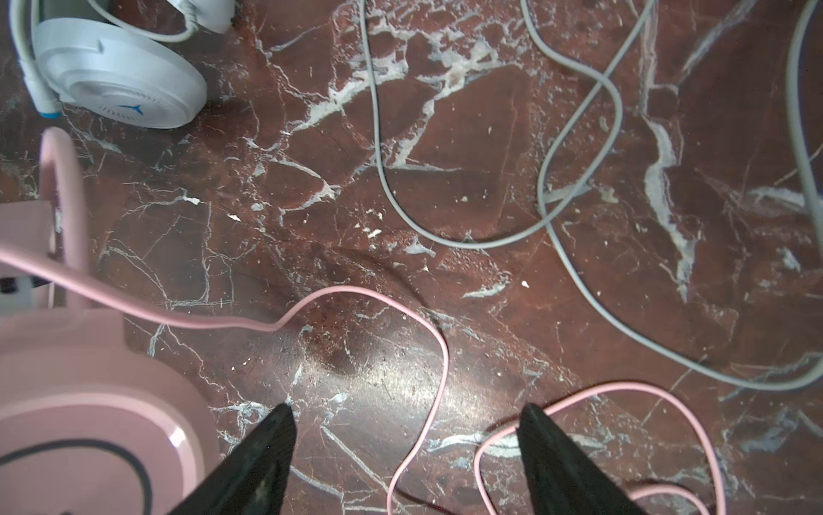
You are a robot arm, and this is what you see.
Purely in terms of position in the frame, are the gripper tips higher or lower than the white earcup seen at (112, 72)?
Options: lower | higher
lower
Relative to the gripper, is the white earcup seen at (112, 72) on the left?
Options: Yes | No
Yes
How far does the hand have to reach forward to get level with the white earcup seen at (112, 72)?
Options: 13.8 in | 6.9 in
6.9 in
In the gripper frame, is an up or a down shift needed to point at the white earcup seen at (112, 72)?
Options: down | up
up
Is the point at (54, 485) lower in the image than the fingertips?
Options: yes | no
yes
